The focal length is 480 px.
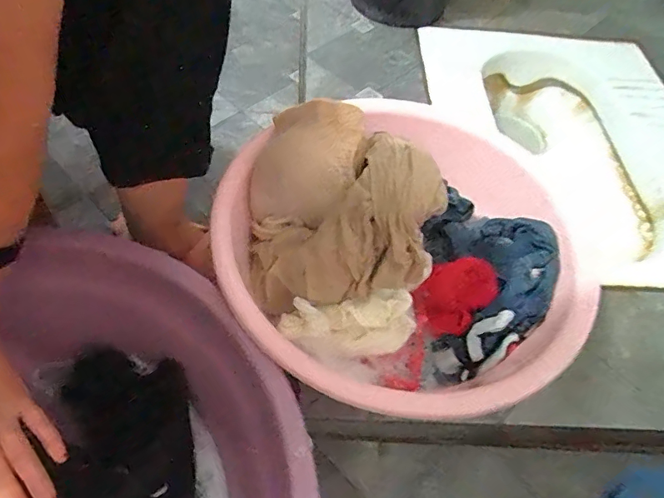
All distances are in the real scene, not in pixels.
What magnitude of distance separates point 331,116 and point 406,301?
19.8 centimetres

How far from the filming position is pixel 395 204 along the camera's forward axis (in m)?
0.431

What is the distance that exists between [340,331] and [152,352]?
0.193 m

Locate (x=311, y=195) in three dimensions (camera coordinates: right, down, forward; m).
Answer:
(-0.021, -0.054, 0.478)

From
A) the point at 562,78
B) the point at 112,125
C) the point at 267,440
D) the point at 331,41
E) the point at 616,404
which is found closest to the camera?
the point at 267,440

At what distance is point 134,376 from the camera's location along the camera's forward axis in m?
0.475

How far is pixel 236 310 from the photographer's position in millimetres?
403

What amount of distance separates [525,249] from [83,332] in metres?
0.464

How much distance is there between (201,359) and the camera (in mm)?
454

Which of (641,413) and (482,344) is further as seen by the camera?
(641,413)

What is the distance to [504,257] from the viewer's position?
513 millimetres

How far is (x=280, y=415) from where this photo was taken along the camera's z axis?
0.365 metres

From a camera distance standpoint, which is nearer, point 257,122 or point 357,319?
point 357,319

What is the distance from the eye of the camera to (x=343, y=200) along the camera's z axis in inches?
17.66

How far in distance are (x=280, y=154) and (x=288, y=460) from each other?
303 millimetres

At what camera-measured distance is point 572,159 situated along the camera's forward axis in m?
1.023

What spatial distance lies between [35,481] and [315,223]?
1.079ft

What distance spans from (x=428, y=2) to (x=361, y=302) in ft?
2.329

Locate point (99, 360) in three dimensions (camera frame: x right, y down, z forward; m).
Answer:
(-0.236, 0.113, 0.475)

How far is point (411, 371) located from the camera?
0.479 metres

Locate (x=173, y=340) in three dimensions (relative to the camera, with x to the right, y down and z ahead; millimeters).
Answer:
(-157, 90, 467)

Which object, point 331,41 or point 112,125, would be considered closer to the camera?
point 112,125

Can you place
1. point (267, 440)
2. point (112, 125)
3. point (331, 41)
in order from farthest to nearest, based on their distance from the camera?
point (331, 41)
point (112, 125)
point (267, 440)
